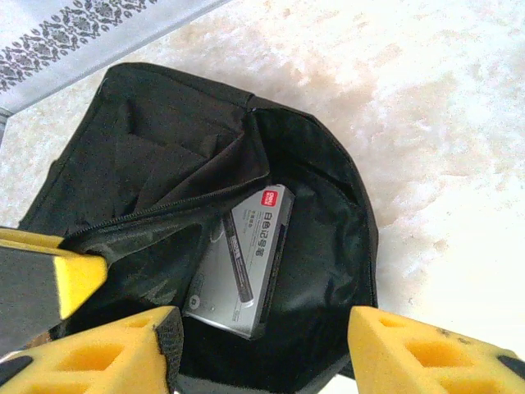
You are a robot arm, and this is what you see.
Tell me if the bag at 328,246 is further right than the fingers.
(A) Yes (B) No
(A) Yes
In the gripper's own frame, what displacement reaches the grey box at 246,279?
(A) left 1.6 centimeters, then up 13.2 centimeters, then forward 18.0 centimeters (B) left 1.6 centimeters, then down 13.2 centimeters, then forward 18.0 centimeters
(B) left 1.6 centimeters, then down 13.2 centimeters, then forward 18.0 centimeters
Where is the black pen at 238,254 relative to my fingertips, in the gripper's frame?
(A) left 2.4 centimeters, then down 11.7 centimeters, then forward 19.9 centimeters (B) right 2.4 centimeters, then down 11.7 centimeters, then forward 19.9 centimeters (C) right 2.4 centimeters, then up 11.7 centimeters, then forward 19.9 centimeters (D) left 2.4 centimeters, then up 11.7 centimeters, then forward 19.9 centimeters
(A) left 2.4 centimeters, then down 11.7 centimeters, then forward 19.9 centimeters
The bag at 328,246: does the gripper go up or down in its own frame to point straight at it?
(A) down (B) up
(A) down
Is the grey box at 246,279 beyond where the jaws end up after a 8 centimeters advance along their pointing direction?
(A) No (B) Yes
(B) Yes
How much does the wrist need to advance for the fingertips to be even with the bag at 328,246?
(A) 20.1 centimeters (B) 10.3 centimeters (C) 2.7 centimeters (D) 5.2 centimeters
(A) 20.1 centimeters
